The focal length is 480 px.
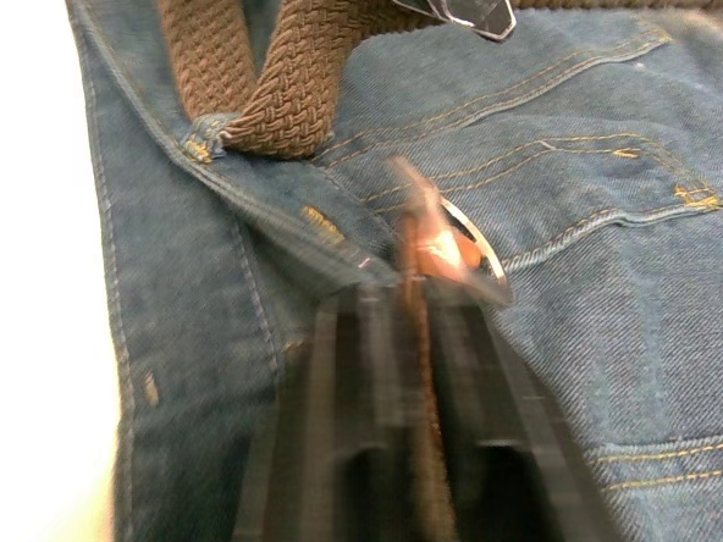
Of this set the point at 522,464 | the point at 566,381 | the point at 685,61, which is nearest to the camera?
the point at 522,464

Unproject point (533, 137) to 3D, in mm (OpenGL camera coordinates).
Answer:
(64, 50, -175)

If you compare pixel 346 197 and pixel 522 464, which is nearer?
pixel 522 464

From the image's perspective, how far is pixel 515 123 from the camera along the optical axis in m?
0.18

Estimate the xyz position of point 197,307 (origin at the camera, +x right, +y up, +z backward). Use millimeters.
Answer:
(-41, -9, -120)

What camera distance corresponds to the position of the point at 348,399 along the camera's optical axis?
62 millimetres

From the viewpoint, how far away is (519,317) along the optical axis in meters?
0.13

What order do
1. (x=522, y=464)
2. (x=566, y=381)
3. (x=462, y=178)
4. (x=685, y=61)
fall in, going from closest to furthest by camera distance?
1. (x=522, y=464)
2. (x=566, y=381)
3. (x=462, y=178)
4. (x=685, y=61)

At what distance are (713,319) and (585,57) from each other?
138 millimetres

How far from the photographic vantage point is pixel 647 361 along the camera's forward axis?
4.81 inches

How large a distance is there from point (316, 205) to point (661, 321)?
100 millimetres

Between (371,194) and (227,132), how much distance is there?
4.5 centimetres

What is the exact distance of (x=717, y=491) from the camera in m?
0.11

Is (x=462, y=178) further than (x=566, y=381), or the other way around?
(x=462, y=178)

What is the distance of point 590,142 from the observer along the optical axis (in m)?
0.18

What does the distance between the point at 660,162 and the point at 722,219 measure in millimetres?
29

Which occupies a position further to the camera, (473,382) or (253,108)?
(253,108)

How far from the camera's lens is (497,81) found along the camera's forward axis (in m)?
0.20

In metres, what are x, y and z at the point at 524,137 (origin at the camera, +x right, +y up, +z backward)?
(0.060, 0.050, -0.175)

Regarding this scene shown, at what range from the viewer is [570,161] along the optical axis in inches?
6.49

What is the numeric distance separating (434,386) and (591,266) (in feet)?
0.28

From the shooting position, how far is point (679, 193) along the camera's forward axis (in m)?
0.16

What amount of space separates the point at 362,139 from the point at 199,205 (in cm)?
6.2
